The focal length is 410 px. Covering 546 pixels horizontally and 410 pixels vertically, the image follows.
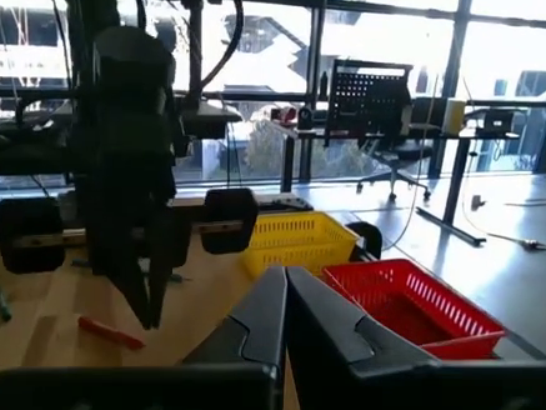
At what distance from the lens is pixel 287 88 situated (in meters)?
3.63

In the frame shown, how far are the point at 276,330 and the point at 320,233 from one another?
56.4 centimetres

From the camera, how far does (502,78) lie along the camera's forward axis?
4505 millimetres

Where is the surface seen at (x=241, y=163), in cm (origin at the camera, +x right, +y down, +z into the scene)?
(-28.7, -37.5, 363.8)

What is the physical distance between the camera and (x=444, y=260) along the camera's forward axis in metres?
2.66

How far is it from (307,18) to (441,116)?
1541mm

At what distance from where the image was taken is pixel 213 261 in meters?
0.57

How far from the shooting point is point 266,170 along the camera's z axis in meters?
3.71

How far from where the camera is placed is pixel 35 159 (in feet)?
2.88

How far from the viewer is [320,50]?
363.9cm

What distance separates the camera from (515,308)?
2146mm

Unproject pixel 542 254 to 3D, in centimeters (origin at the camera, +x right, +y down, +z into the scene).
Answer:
(182.2, 33.5, 282.4)

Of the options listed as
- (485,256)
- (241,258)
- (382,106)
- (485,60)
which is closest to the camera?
(241,258)

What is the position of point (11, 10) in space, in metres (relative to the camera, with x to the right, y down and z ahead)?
(-1.911, -1.421, 2.852)

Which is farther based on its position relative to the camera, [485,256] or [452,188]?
[452,188]

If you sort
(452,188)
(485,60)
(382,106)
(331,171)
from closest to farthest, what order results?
(382,106) < (452,188) < (331,171) < (485,60)

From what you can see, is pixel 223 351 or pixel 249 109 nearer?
pixel 223 351

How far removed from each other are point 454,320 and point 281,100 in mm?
3385

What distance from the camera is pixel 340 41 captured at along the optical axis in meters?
3.68

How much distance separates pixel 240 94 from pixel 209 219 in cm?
337.4

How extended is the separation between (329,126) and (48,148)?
170.5 centimetres

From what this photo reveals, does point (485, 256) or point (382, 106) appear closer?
point (382, 106)

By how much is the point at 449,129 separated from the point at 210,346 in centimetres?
293.6
